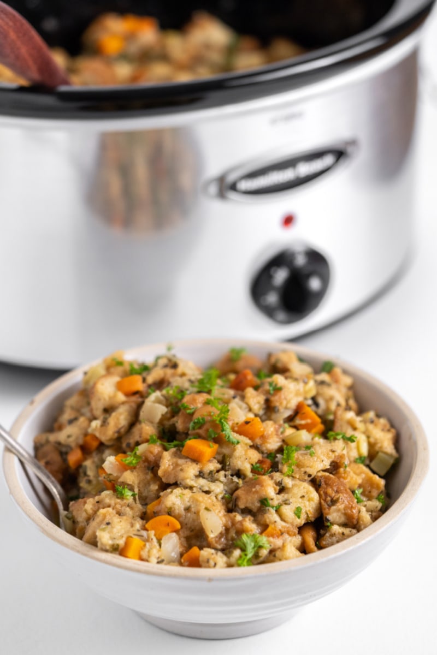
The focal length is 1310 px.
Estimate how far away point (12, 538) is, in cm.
59.0
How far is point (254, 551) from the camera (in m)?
0.483
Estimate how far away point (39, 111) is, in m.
0.598
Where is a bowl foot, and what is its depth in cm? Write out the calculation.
Location: (218, 626)
Edge pixels: (142, 618), (296, 611)
Apparent size = √((296 - 142)² + (618 - 611)²) = 154 px
True size ≈ 6.2 cm
Distance from the camera = focal length × true size / apparent size = 1310 × 6.2 / 154 = 52.7 cm
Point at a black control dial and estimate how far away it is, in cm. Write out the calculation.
Location: (291, 284)
Edge pixels: (261, 311), (323, 256)
Apparent size = √((323 - 261)² + (311 - 256)²) = 83 px
True size ≈ 4.2 cm
Distance from the camera = focal length × true size / apparent size = 1310 × 4.2 / 83 = 66.3 cm
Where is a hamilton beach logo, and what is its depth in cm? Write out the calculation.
Location: (280, 173)
Edge pixels: (221, 190), (347, 153)
Apparent size = √((347 - 221)² + (190 - 153)²) = 131 px
True size ≈ 6.4 cm
Distance from the camera = focal length × true size / apparent size = 1310 × 6.4 / 131 = 64.0 cm
